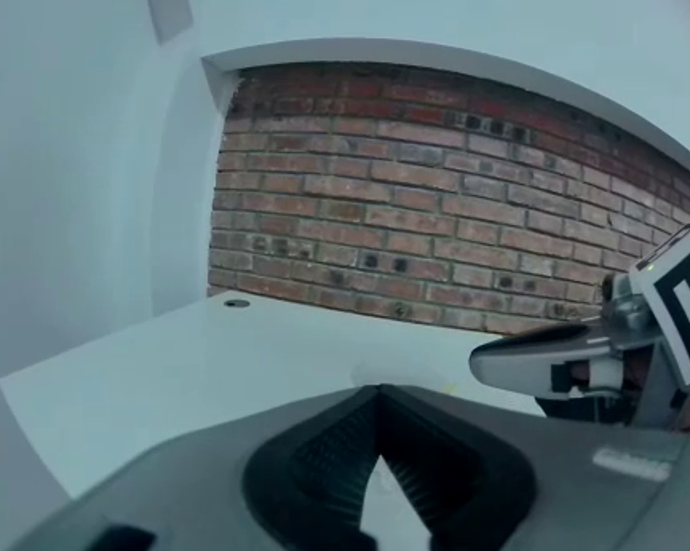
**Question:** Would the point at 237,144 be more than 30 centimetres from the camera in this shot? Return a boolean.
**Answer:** true

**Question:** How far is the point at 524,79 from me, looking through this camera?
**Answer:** It's roughly 38 centimetres from the lens.

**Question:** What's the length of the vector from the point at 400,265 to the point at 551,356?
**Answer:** Best guess: 48 centimetres.

